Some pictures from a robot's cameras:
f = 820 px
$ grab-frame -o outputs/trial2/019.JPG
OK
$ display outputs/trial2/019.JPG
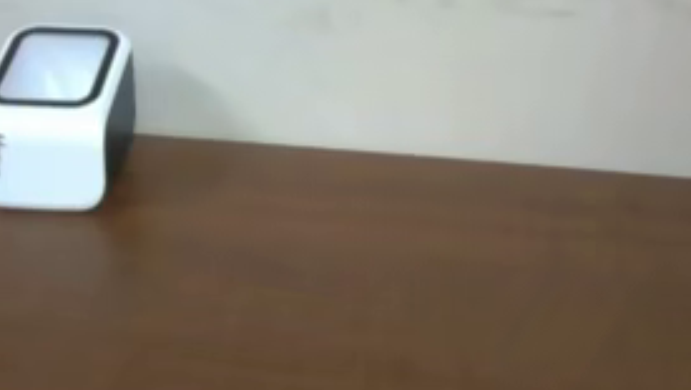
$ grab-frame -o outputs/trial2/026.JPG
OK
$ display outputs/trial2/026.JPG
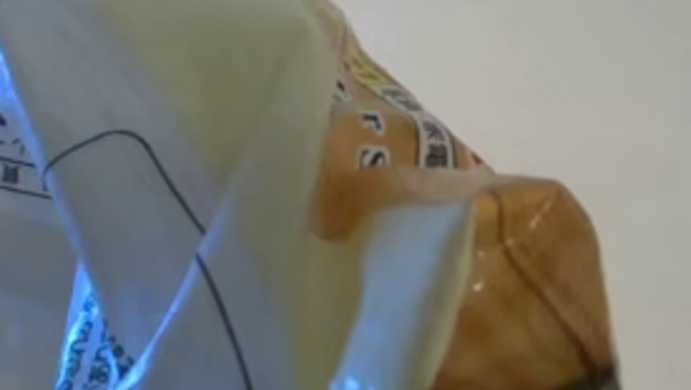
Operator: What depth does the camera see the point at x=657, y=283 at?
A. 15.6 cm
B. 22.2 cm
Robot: B.
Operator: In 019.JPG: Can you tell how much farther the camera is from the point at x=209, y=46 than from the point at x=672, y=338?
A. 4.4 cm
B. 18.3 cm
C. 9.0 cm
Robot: B.
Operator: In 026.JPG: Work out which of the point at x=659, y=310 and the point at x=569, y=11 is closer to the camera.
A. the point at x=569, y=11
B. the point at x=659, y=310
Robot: A.
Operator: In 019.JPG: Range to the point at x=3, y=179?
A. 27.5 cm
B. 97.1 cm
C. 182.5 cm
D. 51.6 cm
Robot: D.
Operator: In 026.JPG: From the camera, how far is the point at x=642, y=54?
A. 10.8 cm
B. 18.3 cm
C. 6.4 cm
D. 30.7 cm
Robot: B.
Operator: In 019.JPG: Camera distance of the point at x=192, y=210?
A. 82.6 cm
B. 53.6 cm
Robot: B.
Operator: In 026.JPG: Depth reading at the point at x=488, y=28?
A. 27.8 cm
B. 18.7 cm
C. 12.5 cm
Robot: B.
